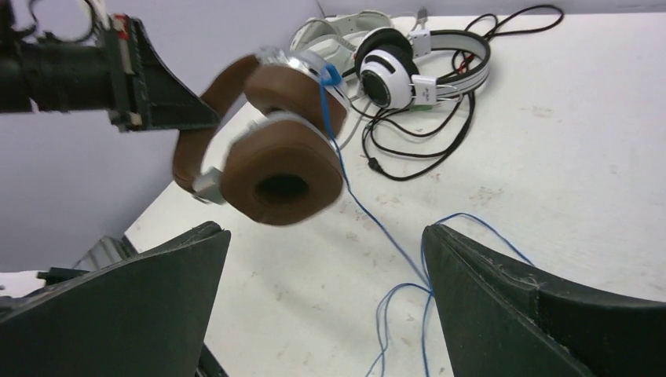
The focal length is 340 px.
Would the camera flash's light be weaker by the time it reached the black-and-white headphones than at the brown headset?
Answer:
Yes
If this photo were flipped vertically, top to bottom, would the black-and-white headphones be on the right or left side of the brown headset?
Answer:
Right
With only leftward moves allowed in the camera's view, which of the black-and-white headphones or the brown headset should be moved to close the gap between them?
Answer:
The black-and-white headphones
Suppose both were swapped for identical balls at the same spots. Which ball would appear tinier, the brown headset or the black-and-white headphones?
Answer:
The black-and-white headphones
